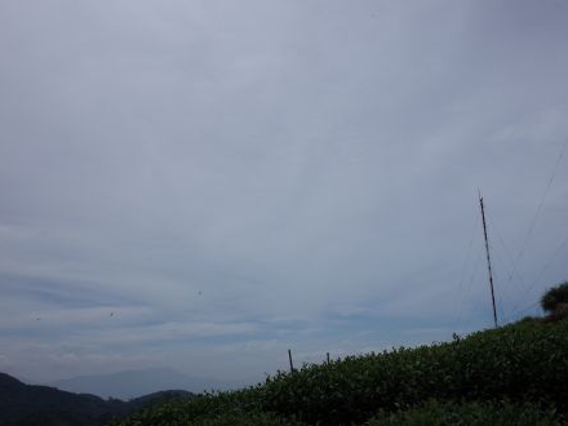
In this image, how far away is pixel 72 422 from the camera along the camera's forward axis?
45.5 m

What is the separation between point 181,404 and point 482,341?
5.42 metres

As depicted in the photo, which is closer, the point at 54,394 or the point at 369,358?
the point at 369,358

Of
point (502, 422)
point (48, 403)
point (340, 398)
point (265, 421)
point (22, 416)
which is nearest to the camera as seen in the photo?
point (502, 422)

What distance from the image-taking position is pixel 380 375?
8.94 meters

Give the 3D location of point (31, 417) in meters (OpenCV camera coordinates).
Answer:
(-22.29, 18.15, 49.89)

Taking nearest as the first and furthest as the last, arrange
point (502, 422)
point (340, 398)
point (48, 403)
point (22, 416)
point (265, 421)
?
point (502, 422) → point (265, 421) → point (340, 398) → point (22, 416) → point (48, 403)

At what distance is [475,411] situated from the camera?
600cm

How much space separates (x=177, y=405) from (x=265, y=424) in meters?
2.79

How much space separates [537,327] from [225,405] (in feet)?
21.2

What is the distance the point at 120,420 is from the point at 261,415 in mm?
2598

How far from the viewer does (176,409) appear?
9.02 m

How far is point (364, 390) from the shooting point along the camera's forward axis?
8692mm

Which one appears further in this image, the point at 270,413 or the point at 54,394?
the point at 54,394

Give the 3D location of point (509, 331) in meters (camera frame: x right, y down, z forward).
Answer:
(4.83, 2.53, 11.27)

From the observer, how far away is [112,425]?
882 centimetres

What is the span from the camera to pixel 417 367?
8.93 metres

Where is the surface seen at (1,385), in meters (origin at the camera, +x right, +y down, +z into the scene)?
(-40.47, 24.81, 81.25)

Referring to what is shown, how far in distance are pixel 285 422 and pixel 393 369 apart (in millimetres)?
2269

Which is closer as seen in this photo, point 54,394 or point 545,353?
point 545,353

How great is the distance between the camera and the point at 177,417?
870 cm

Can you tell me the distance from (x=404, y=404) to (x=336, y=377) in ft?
4.95

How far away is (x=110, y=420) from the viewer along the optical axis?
9226 millimetres
